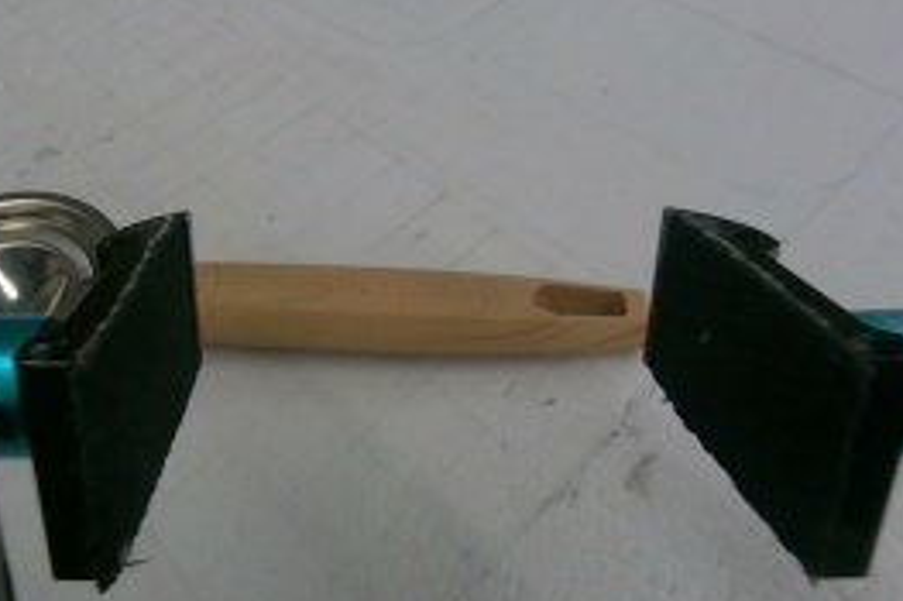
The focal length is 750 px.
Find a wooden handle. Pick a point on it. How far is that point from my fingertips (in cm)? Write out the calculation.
Where the fingertips would meet: at (405, 276), depth ≈ 11.2 cm
Wooden handle: at (272, 307), depth ≈ 17.8 cm
Ahead = object depth - fingertip depth = 17.8 - 11.2 = 6.6 cm
Right of the fingertips ≈ -2.6 cm
Down from the fingertips ≈ 1.1 cm
Straight-line distance = √(ahead² + right² + down²) = √(6.6² + (-2.6)² + 1.1²) = 7.2 cm
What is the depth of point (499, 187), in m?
0.22
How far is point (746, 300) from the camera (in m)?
0.08
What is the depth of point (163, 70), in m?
0.27
